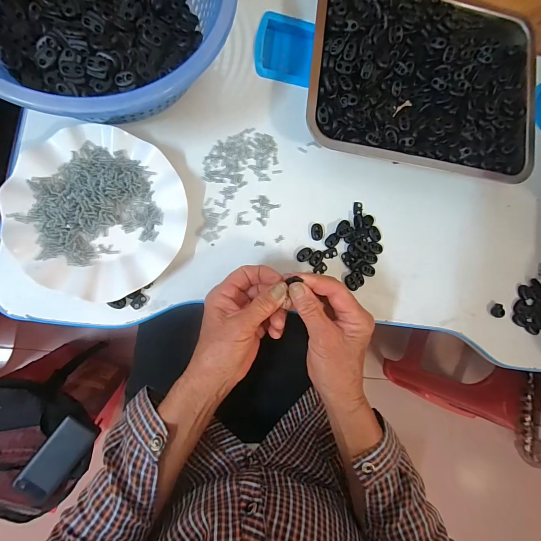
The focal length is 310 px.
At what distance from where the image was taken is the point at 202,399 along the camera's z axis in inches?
12.01

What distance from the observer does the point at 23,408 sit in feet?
1.954

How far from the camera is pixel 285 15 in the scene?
0.395 metres

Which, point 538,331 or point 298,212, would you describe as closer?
point 298,212

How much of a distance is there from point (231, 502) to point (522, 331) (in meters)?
0.446

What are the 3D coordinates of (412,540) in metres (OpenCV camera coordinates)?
(0.136, 0.258, 0.323)

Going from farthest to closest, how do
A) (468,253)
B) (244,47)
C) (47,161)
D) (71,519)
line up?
(468,253) > (244,47) > (47,161) > (71,519)

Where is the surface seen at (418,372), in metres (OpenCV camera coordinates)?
(0.449, 0.307, 0.993)

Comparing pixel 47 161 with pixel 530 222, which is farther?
pixel 530 222

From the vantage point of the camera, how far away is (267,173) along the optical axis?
15.46 inches

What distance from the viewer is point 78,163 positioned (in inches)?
13.06

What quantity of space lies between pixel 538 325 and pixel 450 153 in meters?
0.285

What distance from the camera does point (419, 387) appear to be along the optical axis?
1013 mm

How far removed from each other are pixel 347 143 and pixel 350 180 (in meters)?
0.061

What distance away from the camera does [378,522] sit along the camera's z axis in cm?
33.1

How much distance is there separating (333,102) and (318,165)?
0.076 metres

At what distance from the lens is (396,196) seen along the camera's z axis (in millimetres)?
419

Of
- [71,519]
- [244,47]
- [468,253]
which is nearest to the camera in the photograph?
[71,519]

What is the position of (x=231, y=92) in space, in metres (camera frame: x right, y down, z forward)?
(-0.050, -0.226, 0.383)

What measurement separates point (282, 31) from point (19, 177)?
37.0 cm

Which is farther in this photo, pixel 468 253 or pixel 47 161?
pixel 468 253

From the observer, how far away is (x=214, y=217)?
14.86 inches

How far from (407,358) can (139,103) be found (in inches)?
40.60
